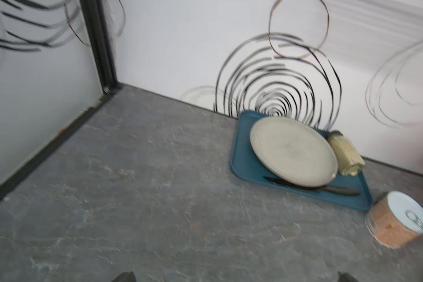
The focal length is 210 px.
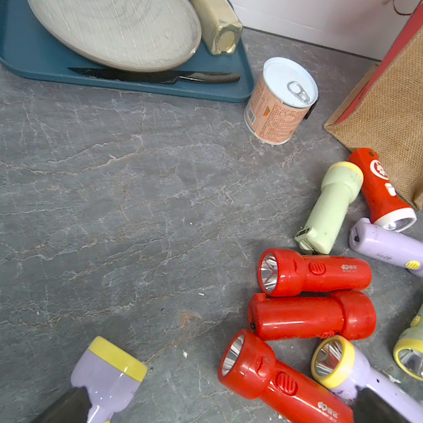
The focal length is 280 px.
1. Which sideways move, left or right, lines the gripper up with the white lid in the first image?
Right.
